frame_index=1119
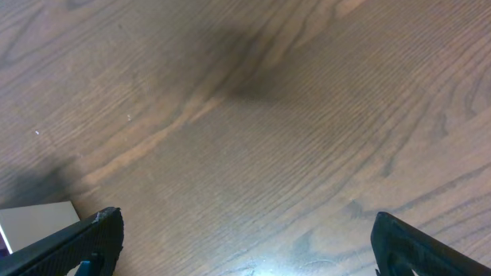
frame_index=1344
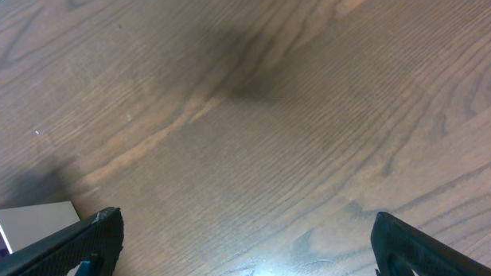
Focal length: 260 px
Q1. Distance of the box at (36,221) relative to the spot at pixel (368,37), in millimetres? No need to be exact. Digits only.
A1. 421

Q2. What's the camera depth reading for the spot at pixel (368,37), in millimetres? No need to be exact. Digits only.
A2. 307

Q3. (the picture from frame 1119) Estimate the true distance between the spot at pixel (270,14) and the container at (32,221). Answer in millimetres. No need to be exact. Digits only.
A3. 355

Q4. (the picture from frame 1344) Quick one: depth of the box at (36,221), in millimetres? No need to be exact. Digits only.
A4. 264

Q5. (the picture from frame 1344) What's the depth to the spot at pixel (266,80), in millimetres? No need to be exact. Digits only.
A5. 316

